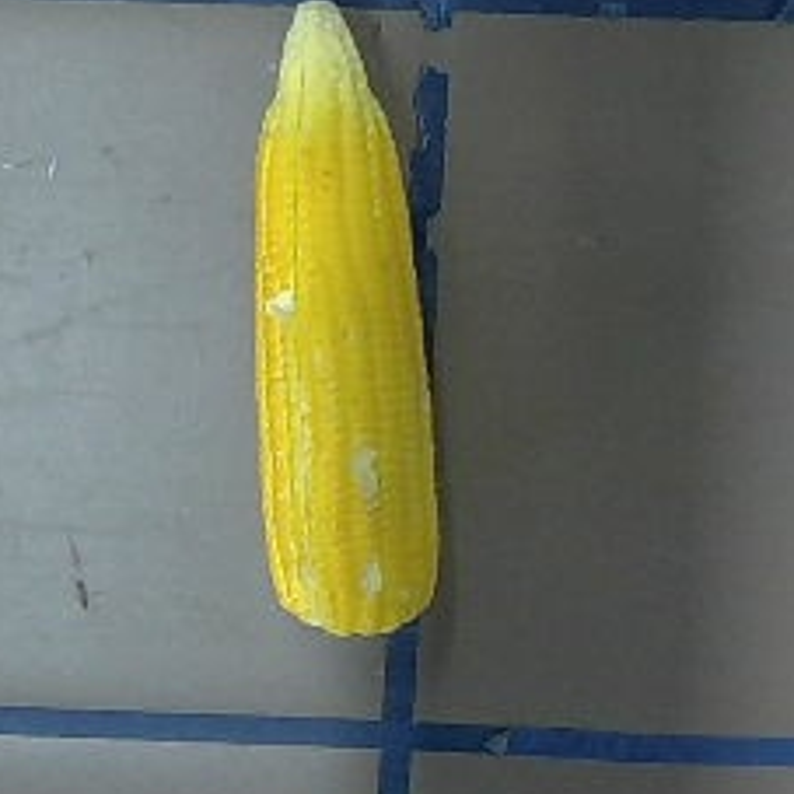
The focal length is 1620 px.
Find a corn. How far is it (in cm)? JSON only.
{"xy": [344, 417], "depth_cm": 45.1}
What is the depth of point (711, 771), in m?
0.523
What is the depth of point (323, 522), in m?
0.456
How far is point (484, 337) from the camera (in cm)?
49.8
